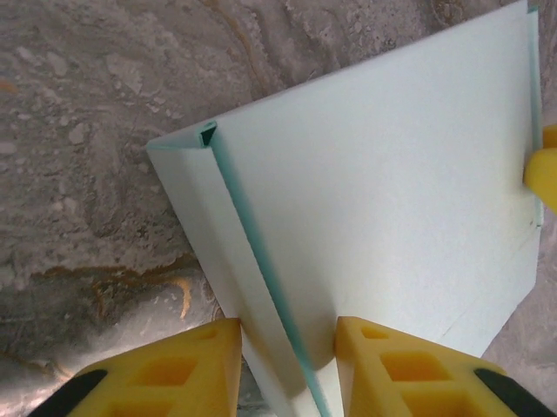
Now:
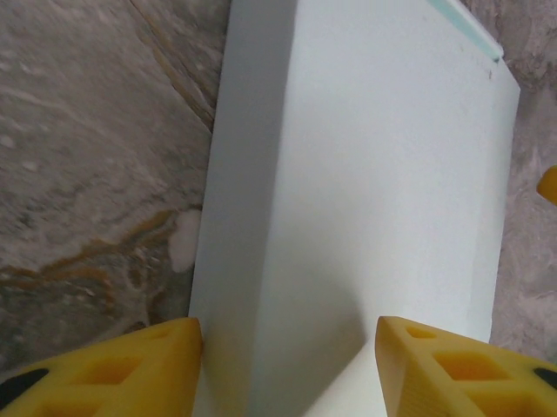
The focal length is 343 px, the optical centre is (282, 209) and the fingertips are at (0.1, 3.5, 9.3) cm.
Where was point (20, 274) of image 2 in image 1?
[129, 273]
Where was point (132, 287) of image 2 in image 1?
[205, 298]
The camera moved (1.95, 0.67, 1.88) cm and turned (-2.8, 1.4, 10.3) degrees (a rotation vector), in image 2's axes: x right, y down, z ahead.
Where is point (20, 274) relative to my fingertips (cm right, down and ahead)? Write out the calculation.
In image 1: (129, 273)
Lens distortion: small
Without the rotation = (129, 273) rotated by (2.8, -1.4, -10.3) degrees = (133, 283)
Disparity in x = 133 - 20 = 113 px
Pixels from centre = 133 - 282 = -149 px
Depth = (focal length * move right - pixels from centre * move ahead) / disparity = (343 * 1.95 - (-149) * 1.88) / 113 = (668.85 - (-280.12)) / 113 = 948.97 / 113 = 8.4 cm
Right of the camera = (x - centre x) * depth / focal length = (20 - 282) * 8.4 / 343 = -6.4 cm
Down from the camera = (y - centre y) * depth / focal length = (274 - 209) * 8.4 / 343 = 1.6 cm
From the fingertips = (right, down, depth) - fingertips = (-6.4, 1.6, 8.4) - (0.1, 3.5, 9.3) = (-6.5, -1.9, -0.9) cm
Is that point where the fingertips would close? no
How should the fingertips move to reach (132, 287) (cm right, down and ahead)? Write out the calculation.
In image 1: (205, 298)
Lens distortion: small
Without the rotation = (205, 298) rotated by (2.8, -1.4, -10.3) degrees = (213, 294)
Disparity in x = 213 - 132 = 81 px
Pixels from centre = 213 - 282 = -69 px
Depth = (focal length * move right - pixels from centre * move ahead) / disparity = (343 * 1.95 - (-69) * 1.88) / 81 = (668.85 - (-129.72)) / 81 = 798.57 / 81 = 9.9 cm
Right of the camera = (x - centre x) * depth / focal length = (132 - 282) * 9.9 / 343 = -4.3 cm
Down from the camera = (y - centre y) * depth / focal length = (287 - 209) * 9.9 / 343 = 2.3 cm
From the fingertips = (right, down, depth) - fingertips = (-4.3, 2.3, 9.9) - (0.1, 3.5, 9.3) = (-4.4, -1.2, 0.6) cm
Is that point where the fingertips would close? maybe
